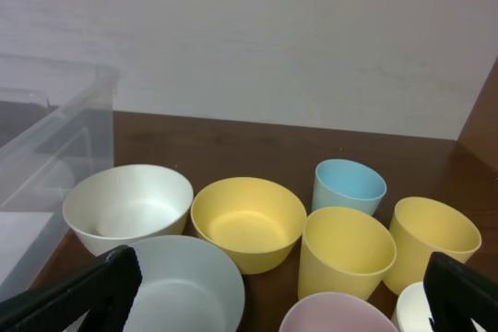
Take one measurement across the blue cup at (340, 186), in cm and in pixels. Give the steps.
Physical size ≈ 7.5 cm
Edge pixels: (315, 185), (385, 188)
Apparent size = √((385 - 315)² + (188 - 185)²) = 70 px
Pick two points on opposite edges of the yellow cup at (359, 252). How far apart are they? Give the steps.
Physical size ≈ 7.3 cm
Edge pixels: (301, 252), (396, 253)
Apparent size = √((396 - 301)² + (253 - 252)²) = 95 px
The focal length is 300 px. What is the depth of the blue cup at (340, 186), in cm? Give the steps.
Depth = focal length × physical size / apparent size = 300 × 7.5 / 70 = 32.1 cm
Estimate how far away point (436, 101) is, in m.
0.62
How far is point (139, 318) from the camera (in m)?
0.24
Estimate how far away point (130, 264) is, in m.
0.09
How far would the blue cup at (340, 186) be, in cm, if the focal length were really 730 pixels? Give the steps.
Depth = focal length × physical size / apparent size = 730 × 7.5 / 70 = 78.2 cm
